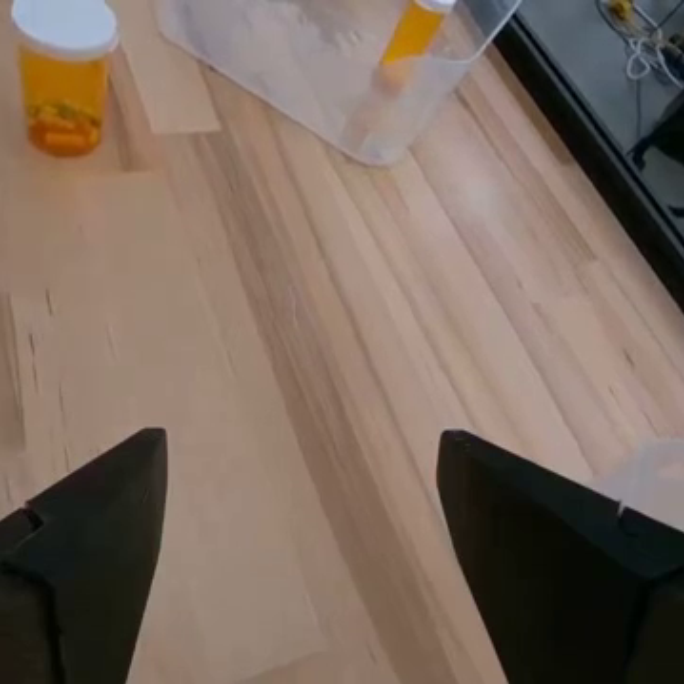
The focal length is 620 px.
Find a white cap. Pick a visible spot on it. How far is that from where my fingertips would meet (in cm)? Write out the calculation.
Where the fingertips would meet: pixel (314, 454), depth ≈ 10.9 cm
White cap: pixel (63, 31), depth ≈ 26.6 cm
Ahead = object depth − fingertip depth = 26.6 − 10.9 = 15.7 cm
Right of the fingertips ≈ -9.3 cm
Down from the fingertips ≈ -15.6 cm
Straight-line distance = √(ahead² + right² + down²) = √(15.7² + (-9.3)² + (-15.6)²) = 24.0 cm
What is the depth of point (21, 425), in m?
0.24
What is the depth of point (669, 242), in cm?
38.4
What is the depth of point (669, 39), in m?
2.31
